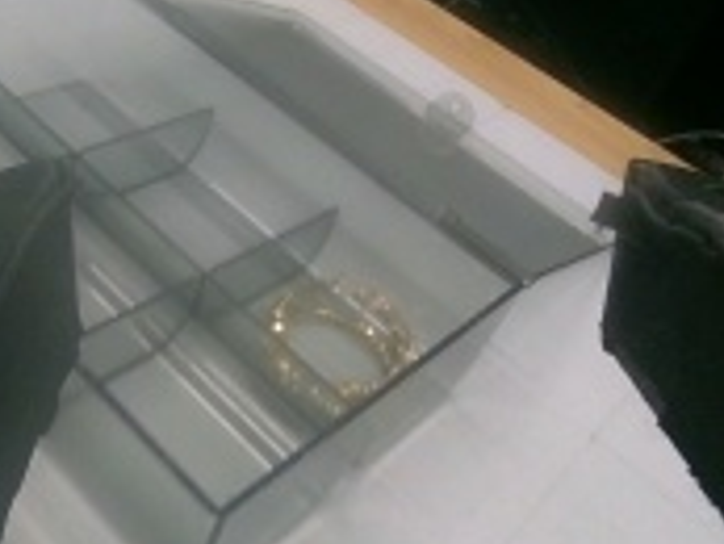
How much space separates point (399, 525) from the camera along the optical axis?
9.49 inches

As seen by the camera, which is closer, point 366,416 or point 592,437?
point 366,416

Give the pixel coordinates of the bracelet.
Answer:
(336, 332)

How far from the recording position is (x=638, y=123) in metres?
1.715

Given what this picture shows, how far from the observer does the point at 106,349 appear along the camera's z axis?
244 mm

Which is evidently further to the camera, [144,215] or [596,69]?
[596,69]

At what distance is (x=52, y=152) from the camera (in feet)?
0.880

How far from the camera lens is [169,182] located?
0.306 metres

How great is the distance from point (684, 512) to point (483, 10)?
185.5 centimetres

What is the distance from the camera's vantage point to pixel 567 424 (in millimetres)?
291

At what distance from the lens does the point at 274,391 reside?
0.255 metres

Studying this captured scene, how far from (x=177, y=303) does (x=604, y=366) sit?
14.9 cm

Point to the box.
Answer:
[77, 198]

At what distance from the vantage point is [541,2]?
1954 millimetres

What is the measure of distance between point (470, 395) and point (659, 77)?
4.936ft

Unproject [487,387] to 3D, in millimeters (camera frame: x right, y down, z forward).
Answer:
(38, 35, 291)

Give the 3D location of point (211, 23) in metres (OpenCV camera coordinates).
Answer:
(-0.068, -0.112, 0.398)

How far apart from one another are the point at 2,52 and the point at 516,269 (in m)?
0.183
